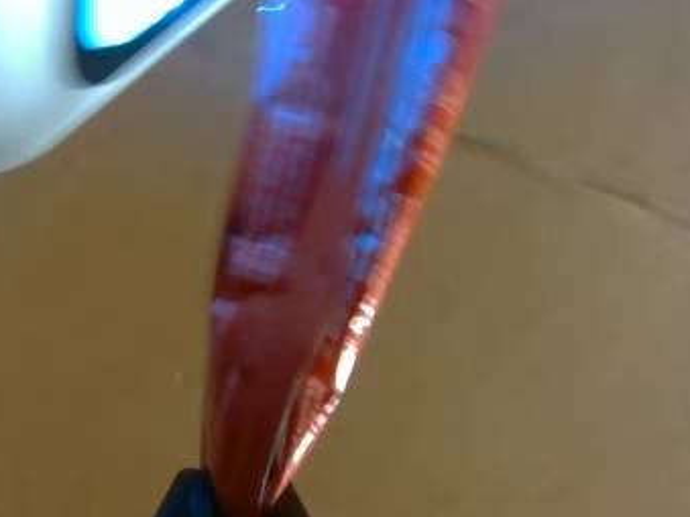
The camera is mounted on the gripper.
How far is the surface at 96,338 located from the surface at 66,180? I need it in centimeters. Approximately 10.8 cm.
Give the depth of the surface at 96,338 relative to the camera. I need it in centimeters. Approximately 34.7 cm.
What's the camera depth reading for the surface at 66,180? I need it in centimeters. Approximately 27.5 cm.
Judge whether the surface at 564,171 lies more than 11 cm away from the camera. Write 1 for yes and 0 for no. 1
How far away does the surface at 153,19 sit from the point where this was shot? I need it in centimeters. Approximately 9.6 cm.
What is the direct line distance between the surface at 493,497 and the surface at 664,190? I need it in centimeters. Approximately 23.6 cm.
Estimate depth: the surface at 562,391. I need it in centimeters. Approximately 35.2 cm.
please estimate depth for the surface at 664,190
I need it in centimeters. Approximately 26.8 cm.
